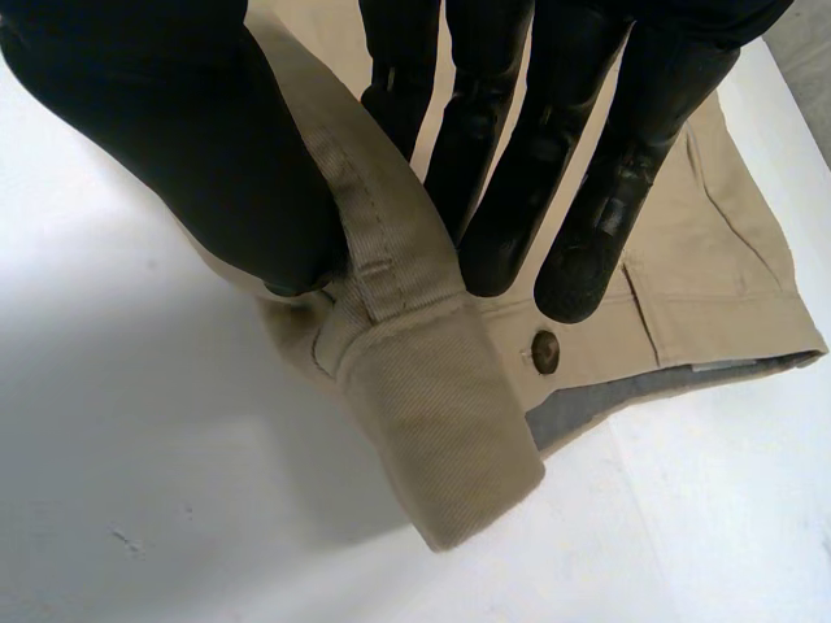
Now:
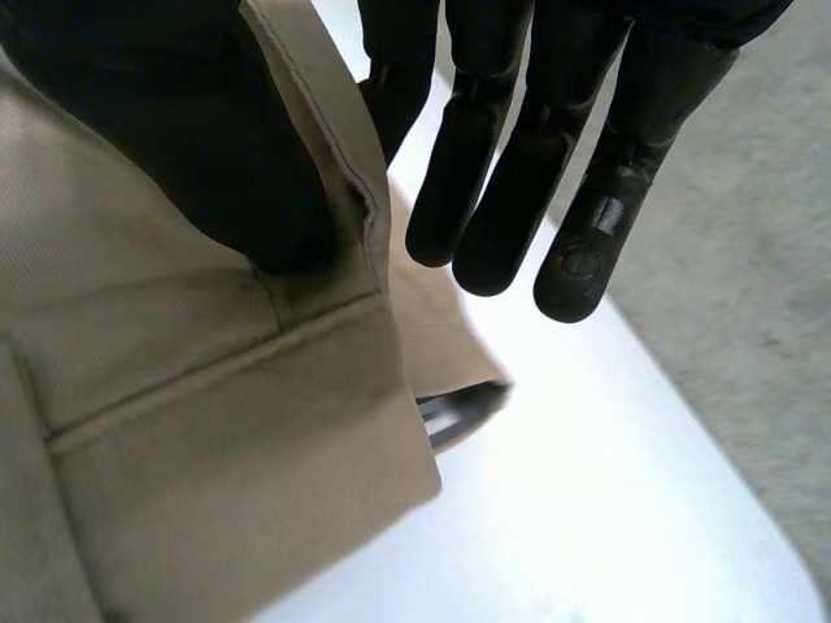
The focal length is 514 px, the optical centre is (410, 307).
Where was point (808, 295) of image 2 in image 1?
out of view
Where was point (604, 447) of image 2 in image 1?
out of view
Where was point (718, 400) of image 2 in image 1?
out of view
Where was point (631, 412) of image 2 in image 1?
out of view
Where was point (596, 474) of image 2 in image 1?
out of view
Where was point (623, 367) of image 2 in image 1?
out of view
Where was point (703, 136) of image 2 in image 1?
out of view
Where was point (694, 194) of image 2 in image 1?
out of view
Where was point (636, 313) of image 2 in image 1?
out of view
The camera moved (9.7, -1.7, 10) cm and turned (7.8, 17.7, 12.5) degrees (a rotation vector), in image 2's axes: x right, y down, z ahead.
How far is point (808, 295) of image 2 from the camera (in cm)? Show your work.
Same point in image 1: out of view, so can't triangulate
Depth by eye ~ 49.4 cm
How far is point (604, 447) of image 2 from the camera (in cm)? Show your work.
Same point in image 1: out of view, so can't triangulate
Depth by eye ~ 38.8 cm
